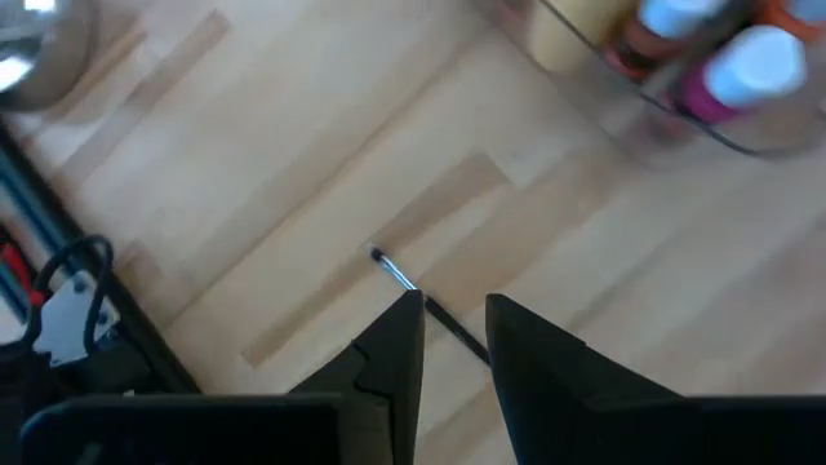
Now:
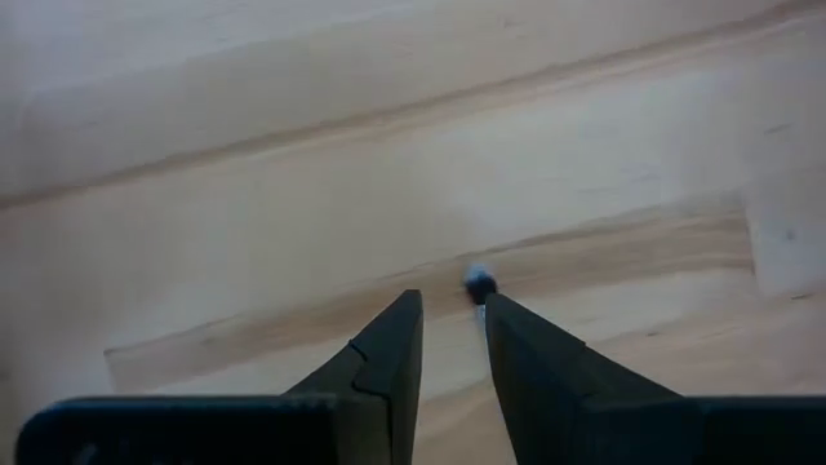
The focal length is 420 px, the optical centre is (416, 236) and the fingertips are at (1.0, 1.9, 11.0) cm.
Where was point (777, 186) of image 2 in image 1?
[497, 136]
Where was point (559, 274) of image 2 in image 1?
[415, 226]
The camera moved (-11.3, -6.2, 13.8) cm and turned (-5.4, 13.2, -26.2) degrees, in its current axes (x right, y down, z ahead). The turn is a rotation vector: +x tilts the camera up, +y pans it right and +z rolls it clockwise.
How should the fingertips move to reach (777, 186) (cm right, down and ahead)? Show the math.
In image 1: (497, 136)
Lens distortion: small
With the camera's turn undone = (497, 136) rotated by (5.4, -13.2, 26.2) degrees = (448, 123)
Disparity in x = 448 - 777 = -329 px
Pixels from centre = 448 - 416 = 32 px
Depth = (focal length * move right - pixels from centre * move ahead) / disparity = (420 * (-11.3) - 32 * 13.8) / (-329) = (-4746 - 441.6) / (-329) = -5187.6 / (-329) = 15.8 cm
Right of the camera ~ 13.8 cm
Down from the camera ~ -1.9 cm
Offset = (right, down, depth) - fingertips = (13.8, -1.9, 15.8) - (1.0, 1.9, 11.0) = (12.8, -3.8, 4.8) cm
Would the fingertips close on that exact spot? no
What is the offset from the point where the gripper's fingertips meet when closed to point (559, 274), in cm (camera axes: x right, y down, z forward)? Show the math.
In image 1: (415, 226)
Lens distortion: small
With the camera's turn undone = (415, 226) rotated by (5.4, -13.2, 26.2) degrees = (333, 165)
Disparity in x = 333 - 559 = -226 px
Pixels from centre = 333 - 416 = -83 px
Depth = (focal length * move right - pixels from centre * move ahead) / disparity = (420 * (-11.3) - (-83) * 13.8) / (-226) = (-4746 - (-1145.4)) / (-226) = -3600.6 / (-226) = 15.9 cm
Right of the camera = (x - centre x) * depth / focal length = (559 - 416) * 15.9 / 420 = 5.4 cm
Down from the camera = (y - centre y) * depth / focal length = (274 - 236) * 15.9 / 420 = 1.4 cm
Offset = (right, down, depth) - fingertips = (5.4, 1.4, 15.9) - (1.0, 1.9, 11.0) = (4.4, -0.5, 4.9) cm
Would the fingertips close on that exact spot? no
